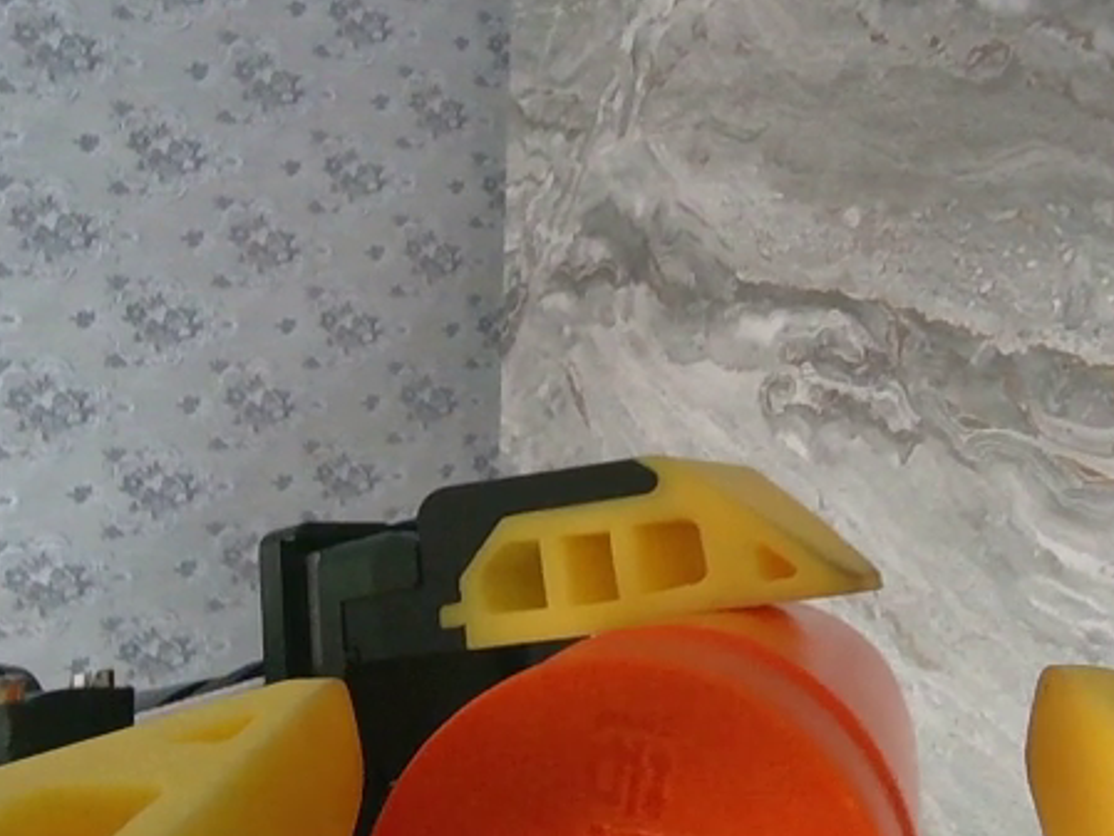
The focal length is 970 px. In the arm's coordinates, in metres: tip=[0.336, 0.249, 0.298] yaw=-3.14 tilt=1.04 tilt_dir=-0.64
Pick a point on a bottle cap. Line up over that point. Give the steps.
Bottle cap: pixel (643, 800)
Where the gripper would land: (694, 720)
Error right in the image ~ 0.008 m (measured in the arm's xy plane; from this camera angle, the point appears left of the landing spot)
Error up in the image ~ -0.003 m
Image right, in the arm's axes = (cos(yaw), sin(yaw)) = (cos(-3.14), sin(-3.14)) = (-1.000, -0.002)
Image up, in the arm's axes = (-sin(yaw), cos(yaw)) = (0.002, -1.000)
Move = error right * image right + error up * image up = 0.008 * (-1.000, -0.002) + (-0.003) * (0.002, -1.000) = (-0.008, 0.003) m
Target = tip + move = (0.336, 0.249) + (-0.008, 0.003) = (0.328, 0.252) m
Length of the move = sqrt((-0.008)**2 + 0.003**2) = 0.009 m
Lined up to begin with (within 0.02 m)? 0.009 < 0.02, so yes
